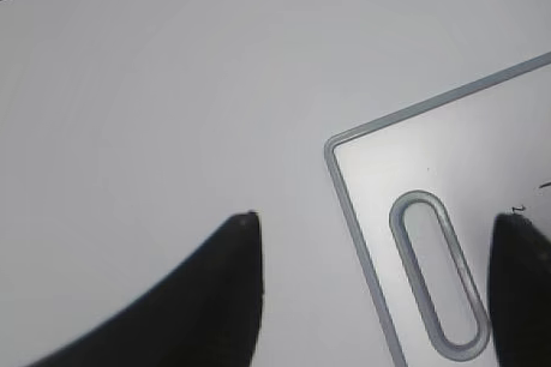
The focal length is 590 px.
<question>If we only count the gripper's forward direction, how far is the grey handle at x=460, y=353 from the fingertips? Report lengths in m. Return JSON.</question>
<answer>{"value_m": 0.195}</answer>
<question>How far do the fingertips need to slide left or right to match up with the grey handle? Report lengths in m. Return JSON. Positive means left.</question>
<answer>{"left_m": -0.059}</answer>
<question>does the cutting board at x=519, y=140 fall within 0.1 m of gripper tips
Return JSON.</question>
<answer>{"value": false}</answer>
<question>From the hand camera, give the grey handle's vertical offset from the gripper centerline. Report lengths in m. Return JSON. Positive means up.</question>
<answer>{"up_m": -0.210}</answer>
